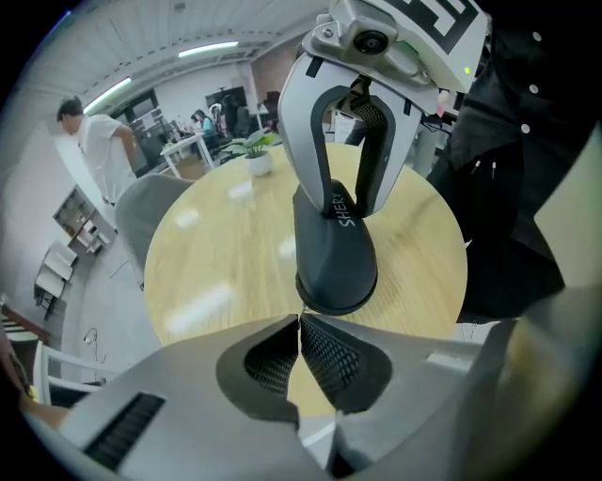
distance camera the surface at 283,287
It's roughly 0.146 meters from the lens.
distance camera the surface at 211,207
It's roughly 0.248 meters from the lens.
distance camera the surface at 269,298
It's roughly 0.140 meters from the lens.
distance camera the surface at 431,210
It's roughly 0.189 meters from the lens.
distance camera the surface at 216,289
It's roughly 0.150 meters from the lens.
distance camera the surface at 175,307
It's roughly 0.137 meters from the lens.
Give me the direct distance from the surface at 195,192 to the surface at 431,210.
I get 0.503 meters.
